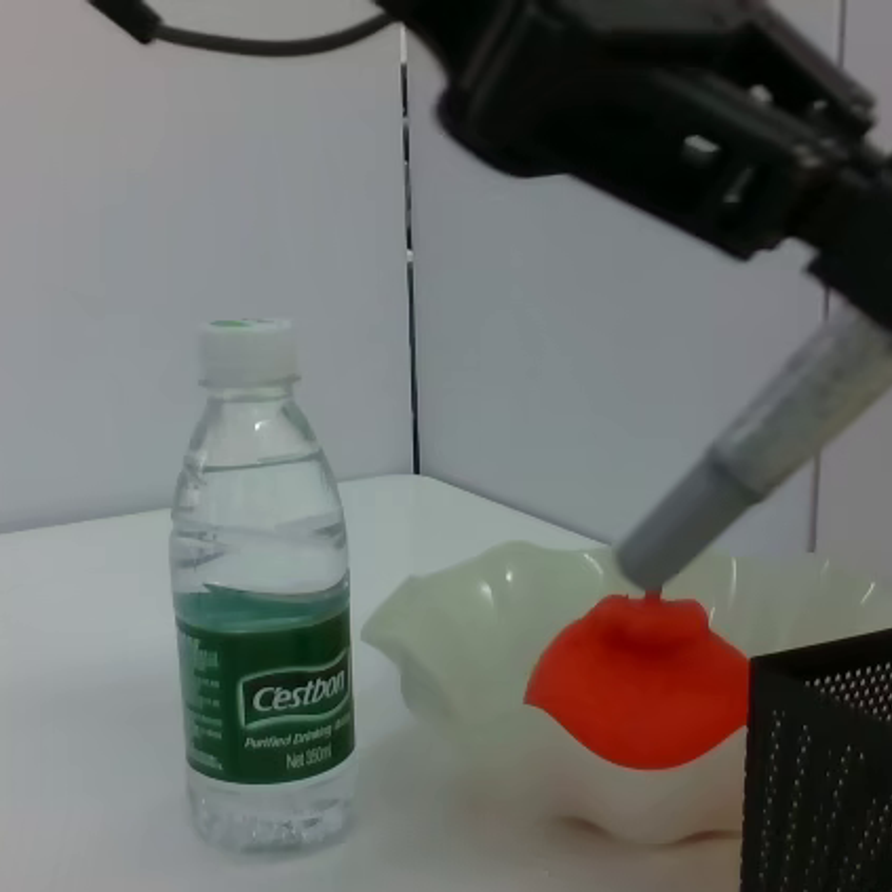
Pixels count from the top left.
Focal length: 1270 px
Width of the bottle greater than 4 centimeters?
(1) No (2) Yes
-> (2)
I'd like the real length of the bottle, please.
(1) 18 centimeters (2) 51 centimeters (3) 30 centimeters (4) 10 centimeters
-> (1)
